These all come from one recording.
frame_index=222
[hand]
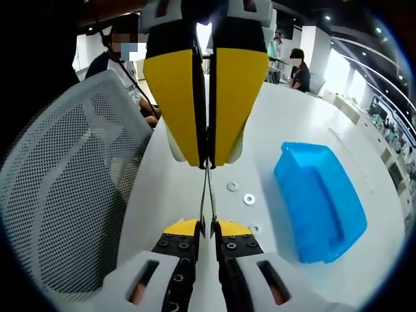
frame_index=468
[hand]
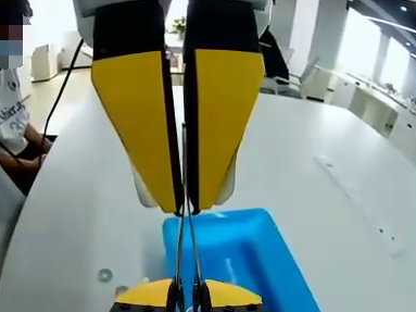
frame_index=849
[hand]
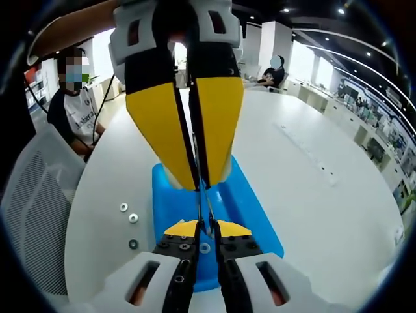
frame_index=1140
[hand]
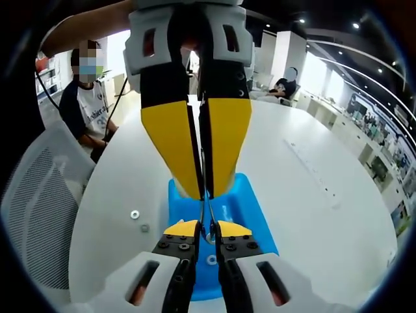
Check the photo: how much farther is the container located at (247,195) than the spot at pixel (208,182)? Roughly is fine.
13 centimetres
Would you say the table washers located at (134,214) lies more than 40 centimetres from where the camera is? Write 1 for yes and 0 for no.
0
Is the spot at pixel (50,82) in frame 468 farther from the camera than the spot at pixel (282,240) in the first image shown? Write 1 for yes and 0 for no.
1
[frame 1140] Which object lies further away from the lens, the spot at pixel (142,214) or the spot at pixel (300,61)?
the spot at pixel (300,61)
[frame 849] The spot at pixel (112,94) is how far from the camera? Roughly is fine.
293 centimetres
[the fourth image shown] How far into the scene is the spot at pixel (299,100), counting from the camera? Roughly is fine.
254 centimetres
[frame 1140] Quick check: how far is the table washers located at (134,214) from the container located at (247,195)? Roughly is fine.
19 centimetres
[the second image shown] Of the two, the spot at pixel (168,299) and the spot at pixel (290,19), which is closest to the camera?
the spot at pixel (168,299)
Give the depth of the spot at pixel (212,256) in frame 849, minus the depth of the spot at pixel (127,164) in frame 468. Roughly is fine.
-23 centimetres
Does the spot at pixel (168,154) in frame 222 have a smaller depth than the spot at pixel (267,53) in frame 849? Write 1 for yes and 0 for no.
1
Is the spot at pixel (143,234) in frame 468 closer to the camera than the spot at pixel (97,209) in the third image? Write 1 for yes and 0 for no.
0
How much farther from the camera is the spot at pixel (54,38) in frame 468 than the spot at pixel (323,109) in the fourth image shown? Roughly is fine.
107 centimetres
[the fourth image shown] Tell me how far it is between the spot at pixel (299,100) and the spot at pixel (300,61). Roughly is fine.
164 centimetres
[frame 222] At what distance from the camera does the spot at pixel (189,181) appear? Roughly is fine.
18 centimetres
